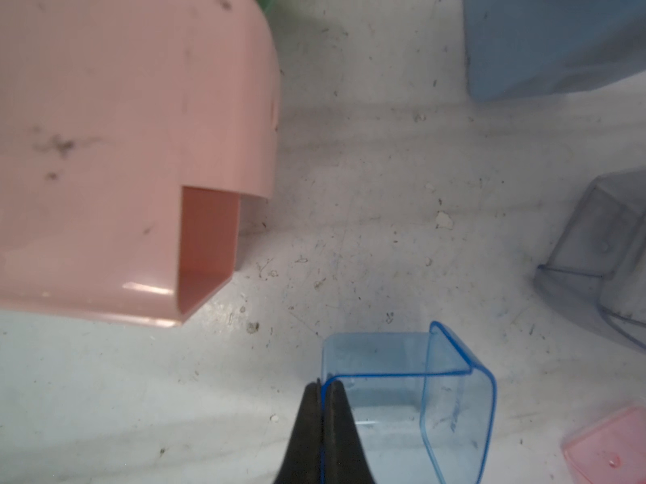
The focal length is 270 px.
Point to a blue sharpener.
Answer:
(577,41)

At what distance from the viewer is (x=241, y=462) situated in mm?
128

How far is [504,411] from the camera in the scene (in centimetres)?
13.4

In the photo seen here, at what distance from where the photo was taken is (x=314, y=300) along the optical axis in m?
0.12

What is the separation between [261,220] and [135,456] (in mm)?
117

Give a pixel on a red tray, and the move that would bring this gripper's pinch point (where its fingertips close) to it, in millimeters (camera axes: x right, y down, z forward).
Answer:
(645, 448), offset (168, 50, 46)

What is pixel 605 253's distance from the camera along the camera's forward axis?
0.412 ft

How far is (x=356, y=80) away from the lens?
0.11 meters

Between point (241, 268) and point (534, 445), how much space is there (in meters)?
0.17

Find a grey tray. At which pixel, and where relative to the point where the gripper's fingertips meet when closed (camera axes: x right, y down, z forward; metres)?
(639,259), offset (0.150, -0.043, 0.033)

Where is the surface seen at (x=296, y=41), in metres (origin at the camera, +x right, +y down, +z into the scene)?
(-0.011, -0.075, 0.108)

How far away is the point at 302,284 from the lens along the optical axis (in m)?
0.12

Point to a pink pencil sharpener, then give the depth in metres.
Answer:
(107, 158), 0.058 metres

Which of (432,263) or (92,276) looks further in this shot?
(432,263)

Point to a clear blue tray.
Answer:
(410, 402)

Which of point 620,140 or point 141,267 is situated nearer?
point 141,267

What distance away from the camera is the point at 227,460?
0.13m

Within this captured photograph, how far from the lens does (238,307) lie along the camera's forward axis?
0.12 metres

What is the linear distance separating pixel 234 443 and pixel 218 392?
2.5cm

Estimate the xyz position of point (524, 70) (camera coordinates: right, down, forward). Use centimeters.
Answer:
(6.4, -5.1, 8.5)

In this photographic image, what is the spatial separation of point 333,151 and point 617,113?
0.423 ft

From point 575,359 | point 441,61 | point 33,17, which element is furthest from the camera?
point 575,359
